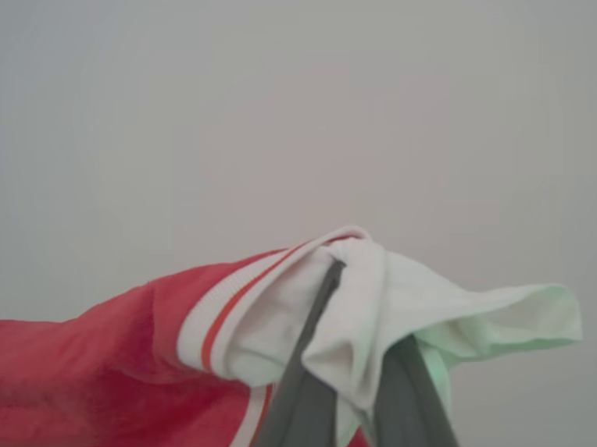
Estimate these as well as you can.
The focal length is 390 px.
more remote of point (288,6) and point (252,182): Point (252,182).
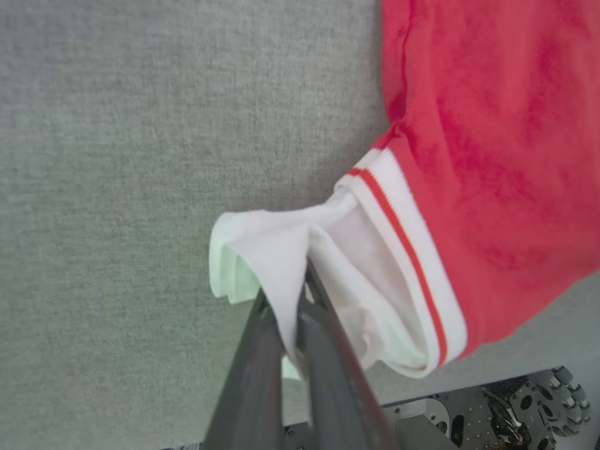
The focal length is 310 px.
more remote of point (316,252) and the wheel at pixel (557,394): The wheel at pixel (557,394).
